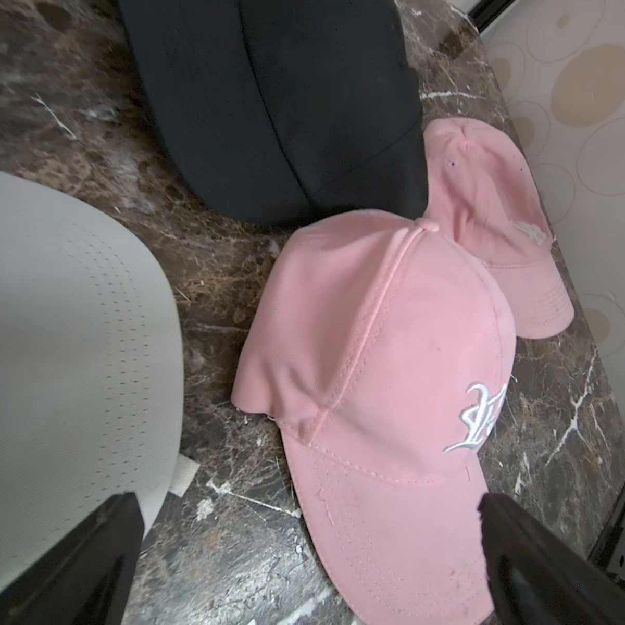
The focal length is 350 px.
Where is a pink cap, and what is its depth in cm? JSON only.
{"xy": [376, 363], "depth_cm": 16.6}
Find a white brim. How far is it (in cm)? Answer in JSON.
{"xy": [70, 435], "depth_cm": 14.0}
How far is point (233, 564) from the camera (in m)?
0.175
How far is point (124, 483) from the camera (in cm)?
14.8
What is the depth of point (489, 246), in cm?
36.0
